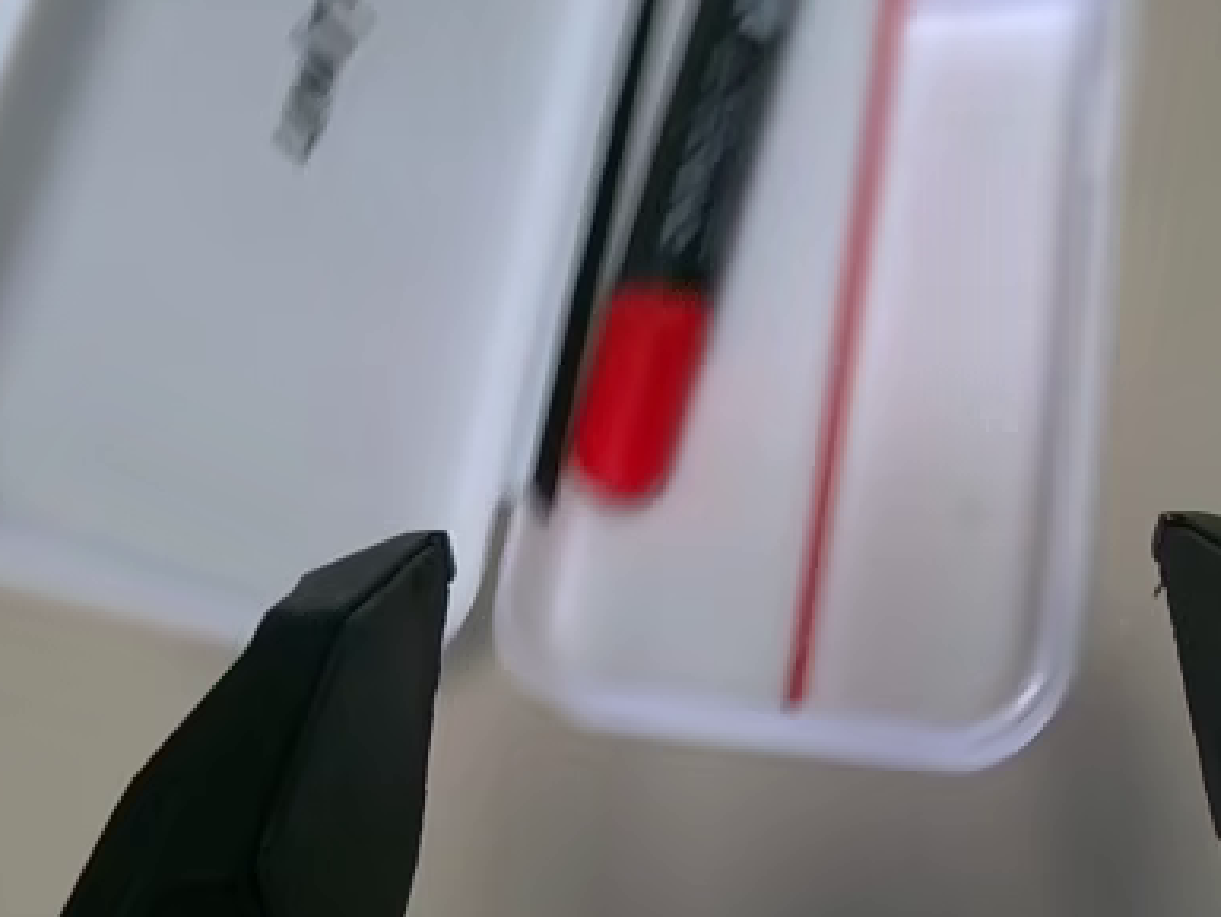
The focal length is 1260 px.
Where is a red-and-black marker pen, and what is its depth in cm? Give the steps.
Position in the image: (683, 233)
Edges: (650, 167), (742, 192)
Span in the image = sqrt((742 - 650)**2 + (192 - 167)**2) = 95 px
True span ~ 1.6 cm
Depth = focal length * true span / span in the image = 1260 * 1.6 / 95 = 21.2 cm
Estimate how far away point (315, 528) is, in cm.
18.0
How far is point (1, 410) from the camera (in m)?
0.15
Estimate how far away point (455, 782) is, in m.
0.20
